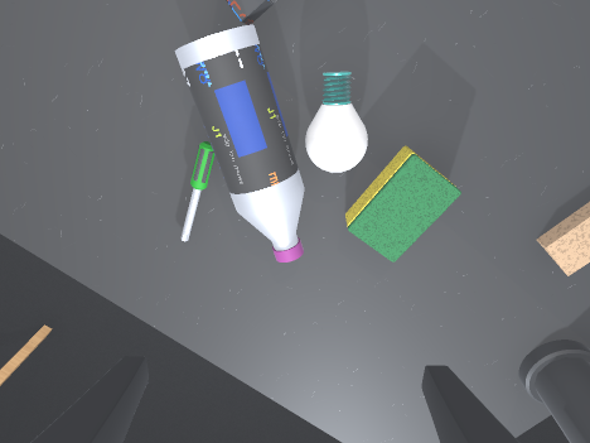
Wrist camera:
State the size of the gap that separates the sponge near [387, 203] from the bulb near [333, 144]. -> Around 0.03 m.
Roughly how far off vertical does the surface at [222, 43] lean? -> Around 71°.
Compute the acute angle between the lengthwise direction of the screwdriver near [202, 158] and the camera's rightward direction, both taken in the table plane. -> Around 71°.
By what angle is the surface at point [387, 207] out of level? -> Around 0°.
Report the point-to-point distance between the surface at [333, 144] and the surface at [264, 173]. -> Around 0.06 m.
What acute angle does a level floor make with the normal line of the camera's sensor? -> Around 67°.
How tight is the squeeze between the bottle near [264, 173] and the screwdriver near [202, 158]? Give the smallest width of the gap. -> Around 0.01 m.
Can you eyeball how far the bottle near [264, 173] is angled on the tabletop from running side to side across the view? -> Around 73°.
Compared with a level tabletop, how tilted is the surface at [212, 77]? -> Around 9°.
